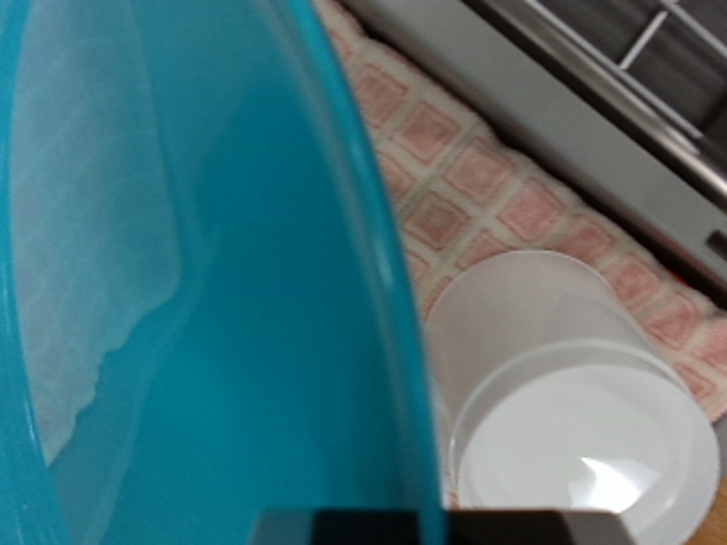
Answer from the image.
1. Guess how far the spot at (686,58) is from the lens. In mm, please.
280 mm from the camera.
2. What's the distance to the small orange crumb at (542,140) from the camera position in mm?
This image doesn't seem to have a small orange crumb in it.
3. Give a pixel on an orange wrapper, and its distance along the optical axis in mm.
This photo doesn't show any orange wrapper.
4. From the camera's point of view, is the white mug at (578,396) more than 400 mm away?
No
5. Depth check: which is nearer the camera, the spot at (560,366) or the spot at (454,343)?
The spot at (560,366) sits closer.
